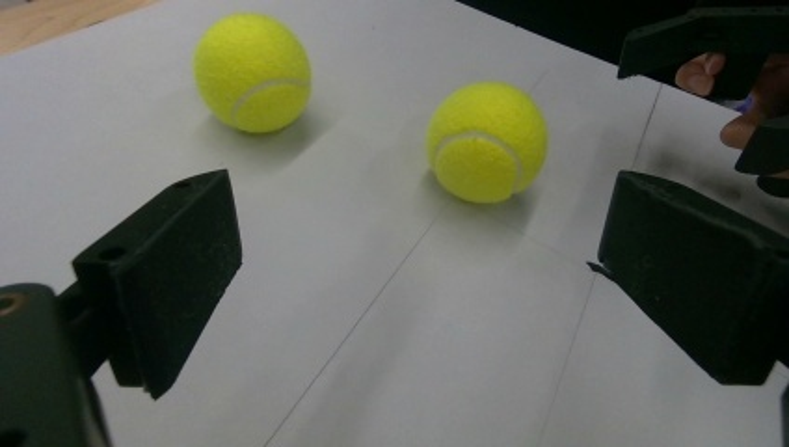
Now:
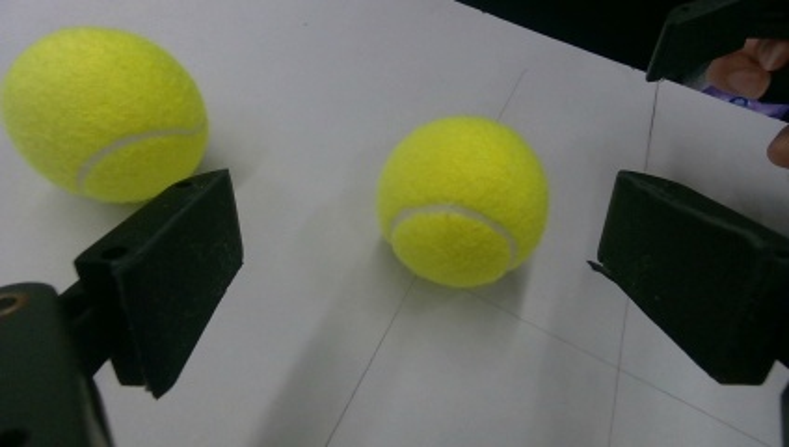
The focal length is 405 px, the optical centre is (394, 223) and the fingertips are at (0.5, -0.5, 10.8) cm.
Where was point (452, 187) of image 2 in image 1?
[479, 121]
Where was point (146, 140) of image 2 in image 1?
[280, 85]
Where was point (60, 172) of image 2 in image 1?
[226, 101]
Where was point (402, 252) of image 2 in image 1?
[442, 170]
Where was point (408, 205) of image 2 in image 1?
[448, 134]
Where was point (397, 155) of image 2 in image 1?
[442, 105]
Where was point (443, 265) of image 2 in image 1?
[470, 176]
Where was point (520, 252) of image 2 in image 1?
[523, 172]
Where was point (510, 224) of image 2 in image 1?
[517, 148]
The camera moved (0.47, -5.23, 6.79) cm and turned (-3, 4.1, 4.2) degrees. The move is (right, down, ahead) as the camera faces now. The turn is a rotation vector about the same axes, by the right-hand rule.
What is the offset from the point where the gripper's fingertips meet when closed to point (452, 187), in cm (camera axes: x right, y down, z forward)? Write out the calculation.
Match in image 1: (479, 121)
Lens distortion: small
Corrected for the turn = (479, 121) rotated by (3, -4.1, -4.2) degrees = (442, 95)
Disparity in y = 95 − 187 = -92 px
Pixels from centre = 95 − 223 = -128 px
Depth = (focal length × move down − pixels from centre × move ahead) / disparity = (405 × (-5.23) − (-128) × 6.79) / (-92) = (-2118.15 − (-869.12)) / (-92) = -1249.03 / (-92) = 13.6 cm
Right of the camera = (x − centre x) × depth / focal length = (452 − 394) × 13.6 / 405 = 1.9 cm
Down from the camera = (y − centre y) × depth / focal length = (187 − 223) × 13.6 / 405 = -1.2 cm
Offset = (right, down, depth) − fingertips = (1.9, -1.2, 13.6) − (0.5, -0.5, 10.8) = (1.4, -0.7, 2.8) cm
Between the fingers? no
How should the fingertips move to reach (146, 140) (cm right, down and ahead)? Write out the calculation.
Match in image 1: (280, 85)
Lens distortion: small
Corrected for the turn = (280, 85) rotated by (3, -4.1, -4.2) degrees = (234, 67)
Disparity in x = 234 − 146 = 88 px
Pixels from centre = 234 − 394 = -160 px
Depth = (focal length × move right − pixels from centre × move ahead) / disparity = (405 × 0.47 − (-160) × 6.79) / 88 = (190.35 − (-1086.4)) / 88 = 1276.75 / 88 = 14.5 cm
Right of the camera = (x − centre x) × depth / focal length = (146 − 394) × 14.5 / 405 = -8.9 cm
Down from the camera = (y − centre y) × depth / focal length = (140 − 223) × 14.5 / 405 = -3.0 cm
Offset = (right, down, depth) − fingertips = (-8.9, -3.0, 14.5) − (0.5, -0.5, 10.8) = (-9.4, -2.5, 3.7) cm
Between the fingers? no
